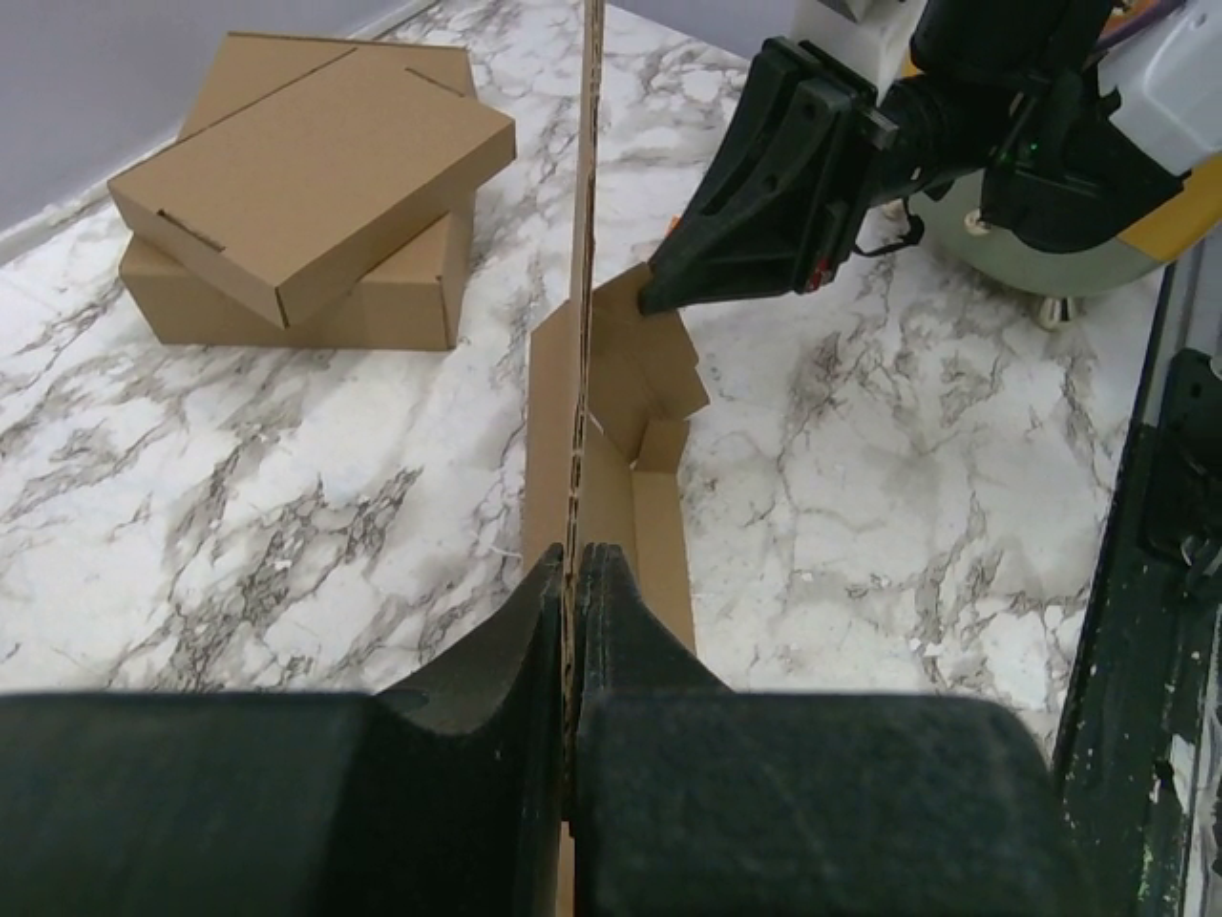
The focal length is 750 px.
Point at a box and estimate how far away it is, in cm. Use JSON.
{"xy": [291, 195], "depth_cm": 42.0}
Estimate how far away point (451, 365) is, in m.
0.486
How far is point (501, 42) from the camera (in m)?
0.705
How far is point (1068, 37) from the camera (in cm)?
32.3
